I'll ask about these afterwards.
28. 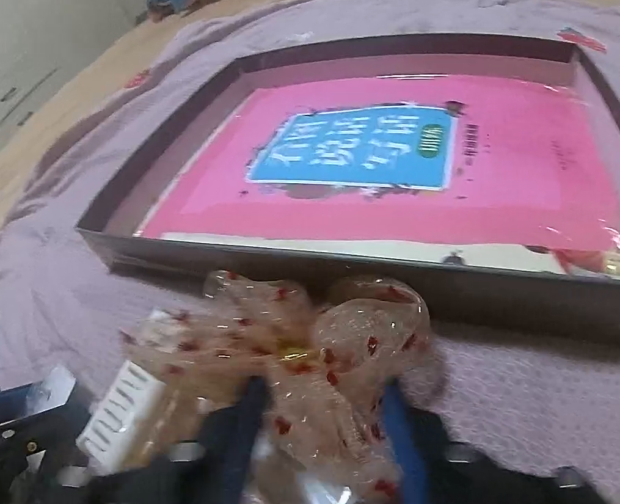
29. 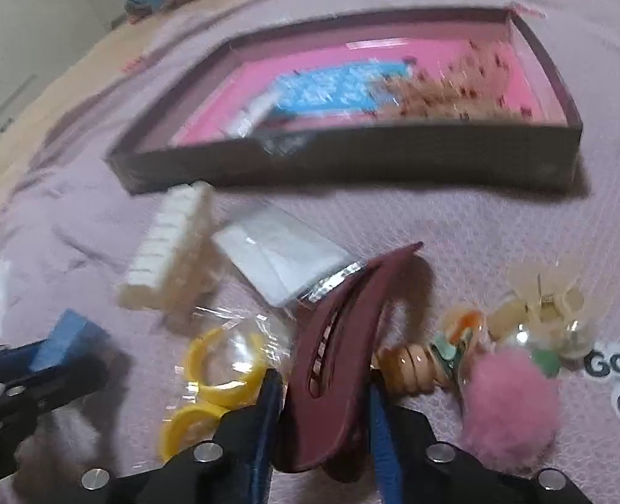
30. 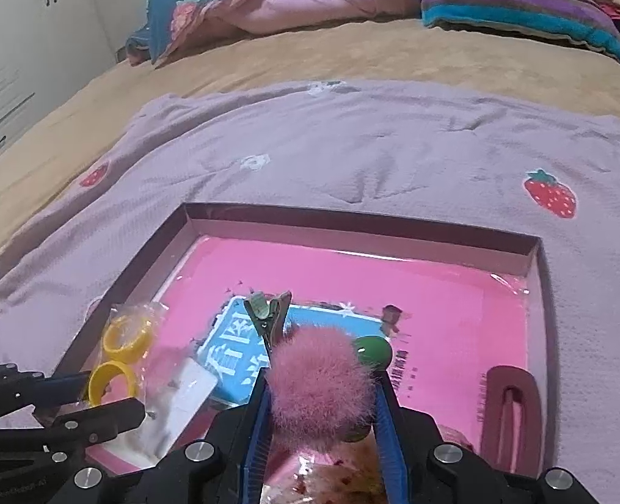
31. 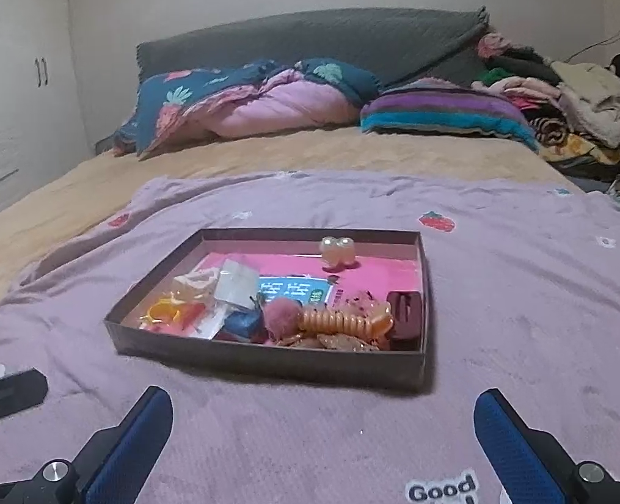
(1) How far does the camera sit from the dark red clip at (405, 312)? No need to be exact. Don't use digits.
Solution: thirty-three centimetres
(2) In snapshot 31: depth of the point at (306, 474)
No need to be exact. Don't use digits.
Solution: twenty-two centimetres
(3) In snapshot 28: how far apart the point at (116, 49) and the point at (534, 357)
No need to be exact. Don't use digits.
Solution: one hundred fifty-six centimetres
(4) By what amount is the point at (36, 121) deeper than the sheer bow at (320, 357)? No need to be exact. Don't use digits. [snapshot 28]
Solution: seventy-nine centimetres
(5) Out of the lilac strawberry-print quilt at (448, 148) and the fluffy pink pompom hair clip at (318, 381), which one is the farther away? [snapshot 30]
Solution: the lilac strawberry-print quilt
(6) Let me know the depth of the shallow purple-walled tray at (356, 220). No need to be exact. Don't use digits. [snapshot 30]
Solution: twenty-eight centimetres
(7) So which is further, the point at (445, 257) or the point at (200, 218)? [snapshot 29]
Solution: the point at (200, 218)
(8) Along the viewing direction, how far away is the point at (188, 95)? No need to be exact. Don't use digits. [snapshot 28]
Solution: thirty-seven centimetres
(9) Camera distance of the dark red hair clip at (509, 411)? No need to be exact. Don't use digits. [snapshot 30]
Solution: sixteen centimetres
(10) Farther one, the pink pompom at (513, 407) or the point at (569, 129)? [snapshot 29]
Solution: the point at (569, 129)
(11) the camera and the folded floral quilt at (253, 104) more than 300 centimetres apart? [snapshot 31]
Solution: no
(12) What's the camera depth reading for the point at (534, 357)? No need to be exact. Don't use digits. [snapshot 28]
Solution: eleven centimetres
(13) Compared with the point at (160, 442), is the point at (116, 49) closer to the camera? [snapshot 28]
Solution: no
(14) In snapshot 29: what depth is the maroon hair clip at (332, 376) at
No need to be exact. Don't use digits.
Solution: eleven centimetres
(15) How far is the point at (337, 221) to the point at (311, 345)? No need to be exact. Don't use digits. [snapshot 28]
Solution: nine centimetres
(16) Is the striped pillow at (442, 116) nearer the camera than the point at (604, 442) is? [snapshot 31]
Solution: no
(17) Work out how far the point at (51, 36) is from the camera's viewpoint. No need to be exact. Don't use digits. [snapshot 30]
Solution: one hundred seventy-three centimetres
